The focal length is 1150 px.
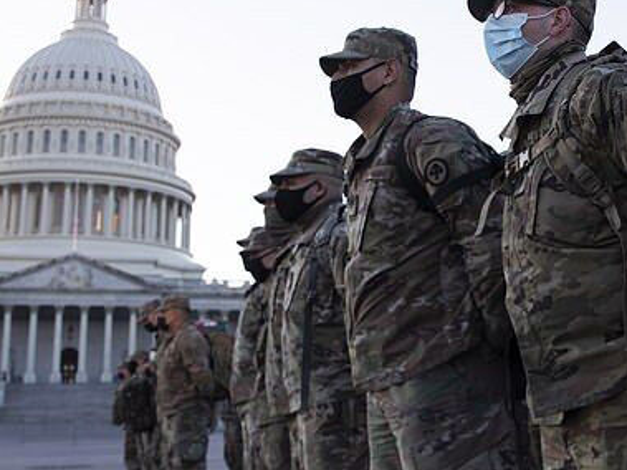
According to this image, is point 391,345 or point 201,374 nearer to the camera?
point 391,345

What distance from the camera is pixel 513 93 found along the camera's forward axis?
4.67 metres

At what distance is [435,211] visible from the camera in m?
5.08

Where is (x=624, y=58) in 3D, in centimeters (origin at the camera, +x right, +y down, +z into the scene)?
(110, -62, 397)

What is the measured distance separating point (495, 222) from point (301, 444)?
229 centimetres

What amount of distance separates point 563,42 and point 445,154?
0.70 metres

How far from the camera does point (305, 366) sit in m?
6.37

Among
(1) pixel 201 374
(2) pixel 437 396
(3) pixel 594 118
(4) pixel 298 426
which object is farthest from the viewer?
(1) pixel 201 374

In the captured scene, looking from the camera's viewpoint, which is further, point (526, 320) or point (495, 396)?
point (495, 396)

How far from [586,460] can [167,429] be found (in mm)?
8561

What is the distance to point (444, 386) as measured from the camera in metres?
4.71

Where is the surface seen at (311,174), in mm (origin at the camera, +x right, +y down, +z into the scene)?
(-5, -414, 7982)

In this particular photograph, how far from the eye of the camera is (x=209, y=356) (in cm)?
1192

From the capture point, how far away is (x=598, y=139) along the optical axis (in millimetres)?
3768

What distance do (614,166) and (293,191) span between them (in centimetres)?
423

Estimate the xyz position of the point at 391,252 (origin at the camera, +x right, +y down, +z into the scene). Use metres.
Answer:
(0.34, 0.08, 5.04)

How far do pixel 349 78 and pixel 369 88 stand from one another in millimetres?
124

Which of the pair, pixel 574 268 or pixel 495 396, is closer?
pixel 574 268

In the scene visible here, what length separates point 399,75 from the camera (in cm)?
582

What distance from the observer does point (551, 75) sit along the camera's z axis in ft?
14.1

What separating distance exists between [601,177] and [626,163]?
18 cm

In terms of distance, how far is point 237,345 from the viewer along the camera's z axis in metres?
9.91

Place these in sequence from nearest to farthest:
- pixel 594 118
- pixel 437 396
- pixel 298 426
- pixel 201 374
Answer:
1. pixel 594 118
2. pixel 437 396
3. pixel 298 426
4. pixel 201 374
